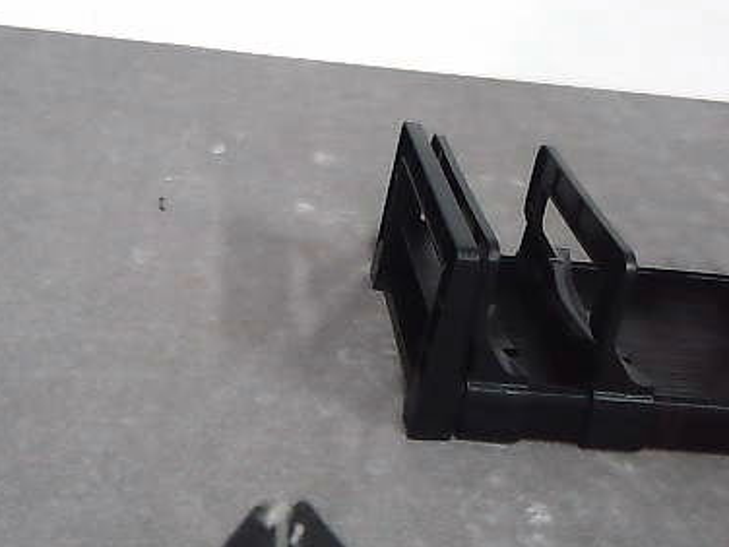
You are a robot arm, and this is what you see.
Question: How far from the camera would you say the spot at pixel (x=94, y=144) is?
Answer: Maybe 51.1 centimetres.

Question: How far from the camera would you say the spot at pixel (x=249, y=447) is?
Answer: Maybe 30.6 centimetres.

Question: How far from the camera would you say the spot at pixel (x=204, y=24) is?
Answer: Maybe 70.0 centimetres.

Question: How far from the camera would you say the spot at pixel (x=336, y=187) is?
Answer: Maybe 51.3 centimetres.

